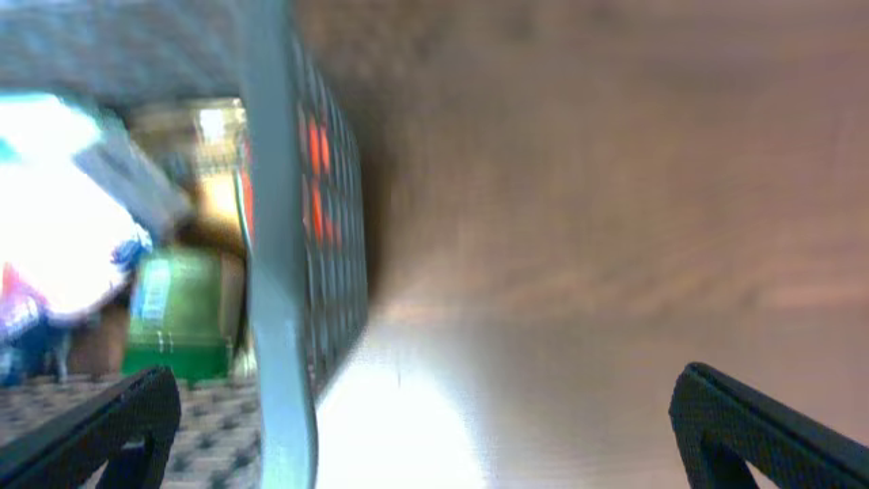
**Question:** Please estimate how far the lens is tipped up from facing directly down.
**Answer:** approximately 7°

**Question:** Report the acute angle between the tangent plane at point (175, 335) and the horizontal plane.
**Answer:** approximately 11°

